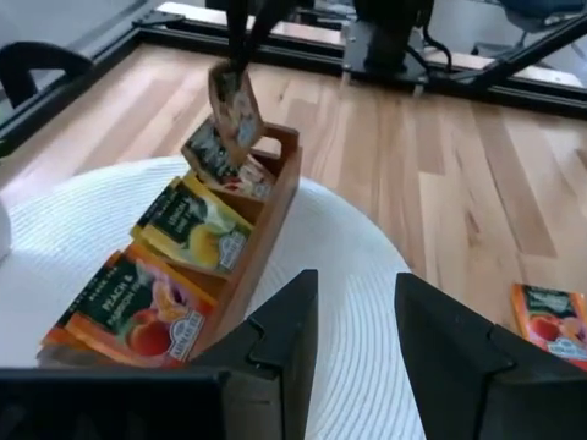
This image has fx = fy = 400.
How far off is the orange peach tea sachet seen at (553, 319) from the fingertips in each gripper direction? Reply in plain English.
About 0.171 metres to the right, 0.127 metres down and 0.178 metres forward.
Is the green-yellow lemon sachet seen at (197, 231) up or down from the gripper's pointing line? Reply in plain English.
For pointing at the green-yellow lemon sachet seen at (197, 231), the required vertical shift in the gripper frame is down.
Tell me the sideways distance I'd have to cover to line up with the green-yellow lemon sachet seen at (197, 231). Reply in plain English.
Probably 0.103 metres to the left.
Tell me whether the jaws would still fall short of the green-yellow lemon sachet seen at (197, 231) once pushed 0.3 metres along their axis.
Nope
